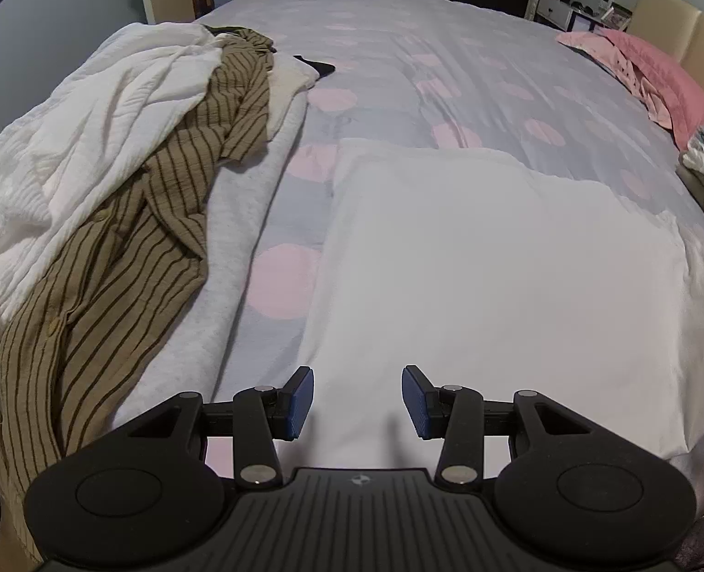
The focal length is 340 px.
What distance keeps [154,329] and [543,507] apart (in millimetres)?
236

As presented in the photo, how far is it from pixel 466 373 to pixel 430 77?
50.2cm

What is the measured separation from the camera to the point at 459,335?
0.803ft

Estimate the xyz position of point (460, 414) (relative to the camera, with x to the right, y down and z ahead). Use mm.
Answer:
(31, 37, 89)

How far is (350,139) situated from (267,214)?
0.136 meters

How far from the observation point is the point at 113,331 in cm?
19.1

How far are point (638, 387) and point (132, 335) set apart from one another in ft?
1.374

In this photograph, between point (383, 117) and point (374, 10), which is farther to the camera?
point (374, 10)

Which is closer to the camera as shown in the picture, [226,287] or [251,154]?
[226,287]

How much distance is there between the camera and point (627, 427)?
0.659 feet

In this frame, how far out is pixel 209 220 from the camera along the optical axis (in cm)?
25.9

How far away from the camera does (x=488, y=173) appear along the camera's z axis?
345 mm

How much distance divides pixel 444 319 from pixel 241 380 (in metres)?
0.156

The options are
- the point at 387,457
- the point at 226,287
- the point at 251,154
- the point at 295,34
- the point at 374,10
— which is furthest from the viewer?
the point at 374,10

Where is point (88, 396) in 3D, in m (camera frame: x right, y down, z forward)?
(-0.161, 0.067, 0.153)

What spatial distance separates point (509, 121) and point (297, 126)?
0.315 meters

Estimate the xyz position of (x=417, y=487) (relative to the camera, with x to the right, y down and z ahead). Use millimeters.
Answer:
(13, 41, 59)

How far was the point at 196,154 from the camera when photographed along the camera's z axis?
0.254 meters

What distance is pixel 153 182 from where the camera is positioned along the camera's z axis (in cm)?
23.6

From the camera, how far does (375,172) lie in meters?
0.332

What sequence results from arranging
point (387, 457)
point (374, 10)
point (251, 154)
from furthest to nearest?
point (374, 10) → point (251, 154) → point (387, 457)

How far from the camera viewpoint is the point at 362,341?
0.245m

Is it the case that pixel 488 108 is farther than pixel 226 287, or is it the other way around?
pixel 488 108
